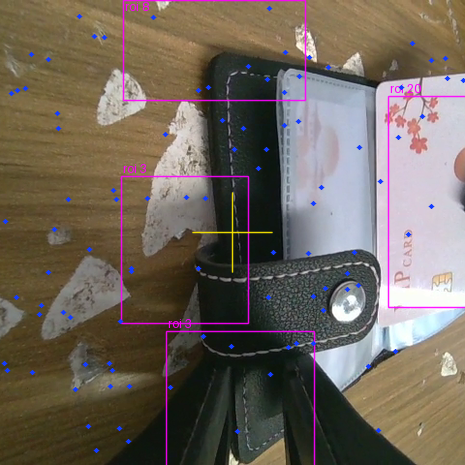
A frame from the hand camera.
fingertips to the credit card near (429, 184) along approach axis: 5.0 cm
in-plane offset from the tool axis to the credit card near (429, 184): 5.8 cm right, 3.3 cm up
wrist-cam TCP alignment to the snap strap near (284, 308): 0.6 cm right, 2.6 cm up
